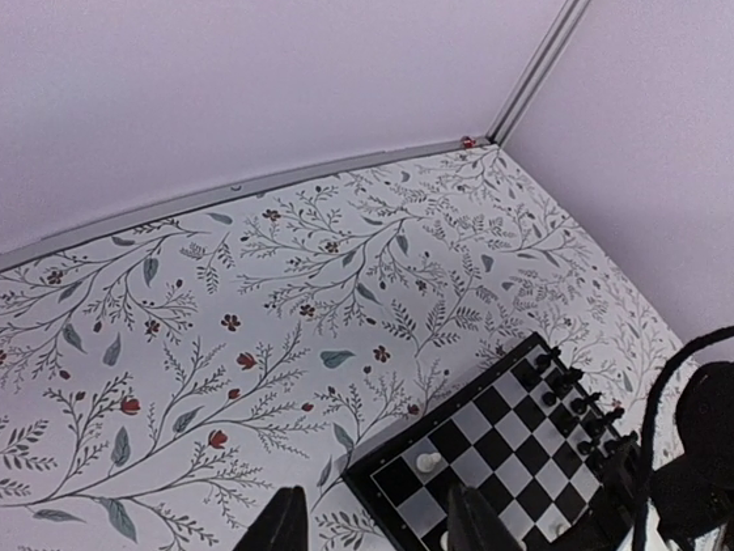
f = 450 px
How far is pixel (407, 432) from me, looking through this camera? -> approx. 0.356 m
depth from camera for pixel (251, 508) -> approx. 0.290 m
Is the gap between the camera and pixel (616, 37) smaller than 1 m? -> yes
nearer the camera? pixel (351, 221) or pixel (183, 550) -> pixel (183, 550)
How far away does pixel (520, 488) sit from the point where this was shot? -> approx. 0.351 m
How far back from the lens is pixel (592, 1)? -> approx. 0.601 m
